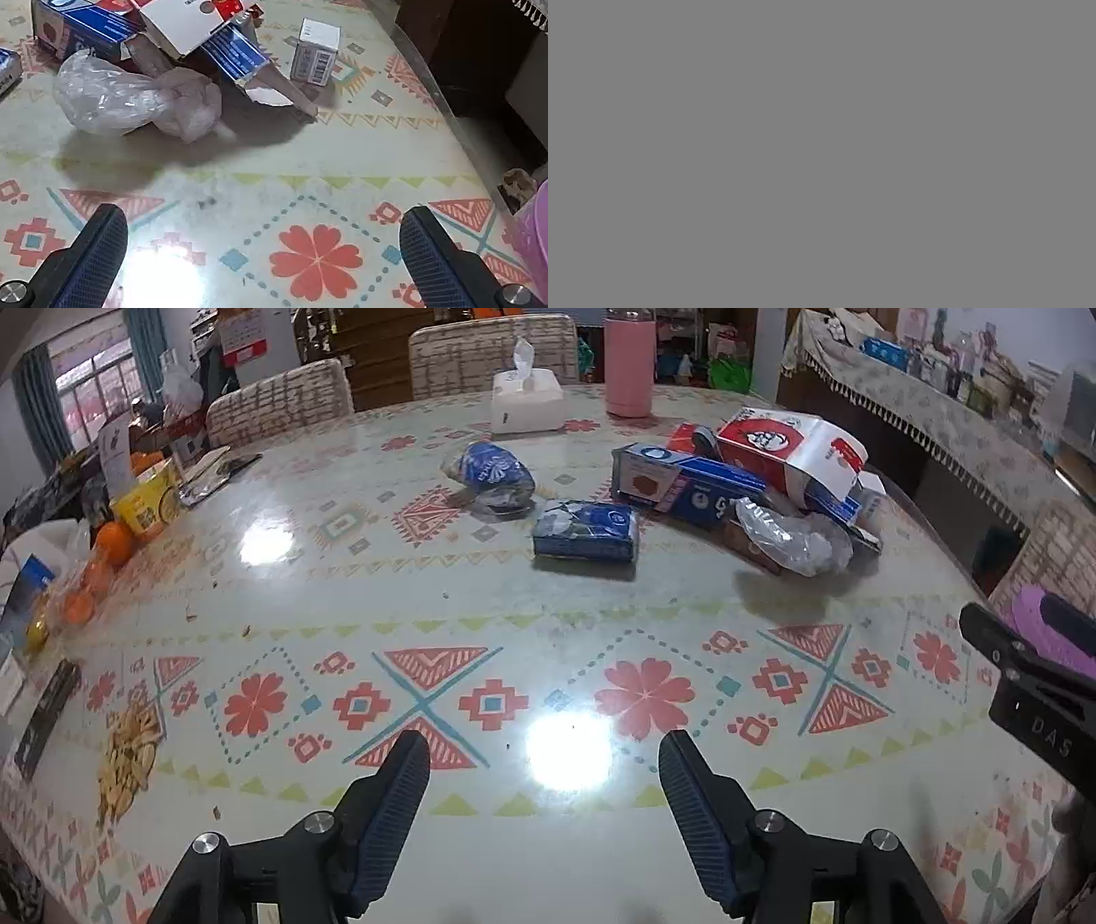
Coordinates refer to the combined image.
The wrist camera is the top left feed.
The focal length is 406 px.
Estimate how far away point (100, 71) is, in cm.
24.4
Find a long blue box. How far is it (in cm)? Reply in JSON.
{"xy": [86, 27], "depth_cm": 28.6}
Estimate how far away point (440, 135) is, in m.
0.337
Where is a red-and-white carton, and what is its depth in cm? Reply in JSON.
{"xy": [188, 10], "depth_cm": 25.2}
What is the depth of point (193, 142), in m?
0.280
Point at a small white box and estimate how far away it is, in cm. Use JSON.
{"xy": [317, 50], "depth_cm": 33.0}
